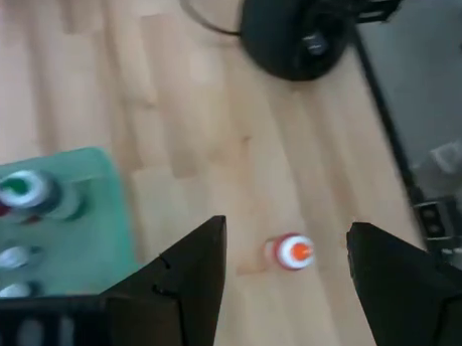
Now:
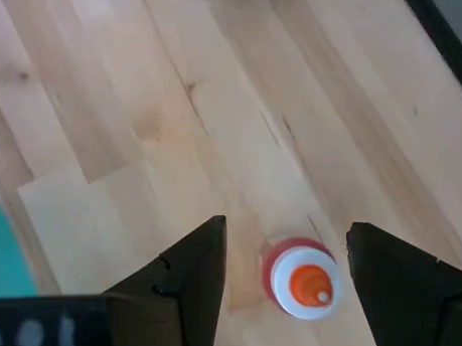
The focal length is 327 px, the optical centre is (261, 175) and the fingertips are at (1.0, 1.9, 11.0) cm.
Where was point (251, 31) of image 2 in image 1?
[288, 115]
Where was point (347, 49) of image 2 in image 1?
[340, 140]
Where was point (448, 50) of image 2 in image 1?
[397, 157]
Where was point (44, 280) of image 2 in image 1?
[136, 229]
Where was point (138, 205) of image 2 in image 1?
[200, 199]
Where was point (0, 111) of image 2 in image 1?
[130, 124]
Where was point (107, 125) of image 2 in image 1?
[192, 148]
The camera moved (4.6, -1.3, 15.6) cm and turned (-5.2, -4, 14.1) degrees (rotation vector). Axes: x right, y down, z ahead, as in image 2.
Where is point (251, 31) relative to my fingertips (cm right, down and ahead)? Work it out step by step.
Same point in image 1: (288, 115)
Lens distortion: small
Without the rotation = (288, 115) rotated by (5.2, 4, -14.1) degrees = (292, 76)
Parallax in y = 76 - 31 = 45 px
Pixels from centre = 76 - 175 = -99 px
Depth = (focal length · move down - pixels from centre · move ahead) / parallax = (327 · (-1.3) - (-99) · 15.6) / 45 = (-425.1 - (-1544.4)) / 45 = 1119.3 / 45 = 24.9 cm
Right of the camera = (x - centre x) · depth / focal length = (251 - 261) · 24.9 / 327 = -0.8 cm
Down from the camera = (y - centre y) · depth / focal length = (31 - 175) · 24.9 / 327 = -11.0 cm
From the fingertips = (right, down, depth) - fingertips = (-0.8, -11.0, 24.9) - (1.0, 1.9, 11.0) = (-1.8, -12.9, 13.9) cm
Between the fingers? no
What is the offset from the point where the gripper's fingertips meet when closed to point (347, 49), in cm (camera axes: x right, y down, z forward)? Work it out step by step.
Same point in image 1: (340, 140)
Lens distortion: small
Without the rotation = (340, 140) rotated by (5.2, 4, -14.1) degrees = (351, 87)
Parallax in y = 87 - 49 = 38 px
Pixels from centre = 87 - 175 = -88 px
Depth = (focal length · move down - pixels from centre · move ahead) / parallax = (327 · (-1.3) - (-88) · 15.6) / 38 = (-425.1 - (-1372.8)) / 38 = 947.7 / 38 = 24.9 cm
Right of the camera = (x - centre x) · depth / focal length = (347 - 261) · 24.9 / 327 = 6.5 cm
Down from the camera = (y - centre y) · depth / focal length = (49 - 175) · 24.9 / 327 = -9.6 cm
From the fingertips = (right, down, depth) - fingertips = (6.5, -9.6, 24.9) - (1.0, 1.9, 11.0) = (5.5, -11.5, 13.9) cm
Between the fingers? no
